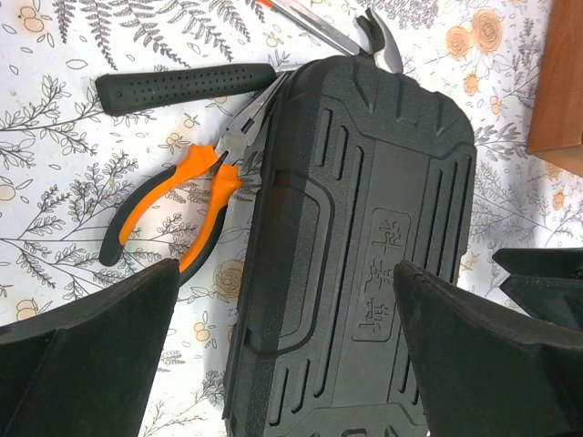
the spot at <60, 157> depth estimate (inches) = 8
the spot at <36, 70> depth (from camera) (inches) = 8
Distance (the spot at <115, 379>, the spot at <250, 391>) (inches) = 4
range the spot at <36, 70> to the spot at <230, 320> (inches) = 7
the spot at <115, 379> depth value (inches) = 4
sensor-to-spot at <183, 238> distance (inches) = 9
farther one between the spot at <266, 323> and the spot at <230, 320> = spot at <230, 320>
